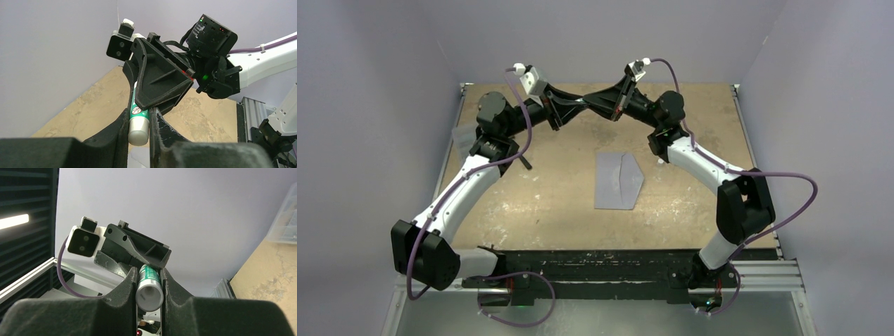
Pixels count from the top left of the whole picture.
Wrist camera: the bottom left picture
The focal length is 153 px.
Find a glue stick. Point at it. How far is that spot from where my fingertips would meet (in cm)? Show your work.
Where the fingertips would meet: pixel (149, 281), depth ≈ 14.8 cm
Glue stick: pixel (149, 294), depth ≈ 10.6 cm
Forward = object depth - fingertip depth = 10.6 - 14.8 = -4.2 cm
Right of the fingertips ≈ 0.1 cm
Down from the fingertips ≈ 0.2 cm
Total distance = √(forward² + right² + down²) = √((-4.2)² + 0.1² + 0.2²) = 4.2 cm
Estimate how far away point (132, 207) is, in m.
0.68
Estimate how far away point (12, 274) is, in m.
2.26
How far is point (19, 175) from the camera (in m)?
1.73
